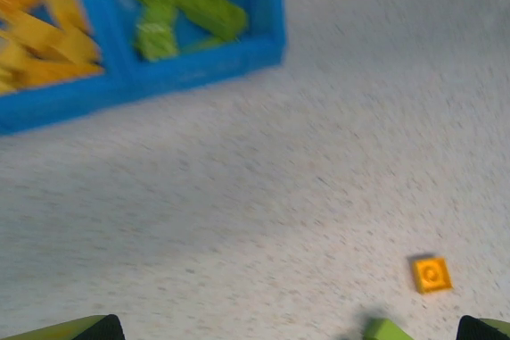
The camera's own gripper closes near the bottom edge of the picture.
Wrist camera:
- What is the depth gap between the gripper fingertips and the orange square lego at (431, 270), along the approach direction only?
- 20.7 cm
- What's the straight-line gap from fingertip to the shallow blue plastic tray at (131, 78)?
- 28.6 cm
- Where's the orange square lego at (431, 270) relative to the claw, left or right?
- right
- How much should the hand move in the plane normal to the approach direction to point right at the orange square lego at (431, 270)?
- 13.7 cm right and 13.5 cm down
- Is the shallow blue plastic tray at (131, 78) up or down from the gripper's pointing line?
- up
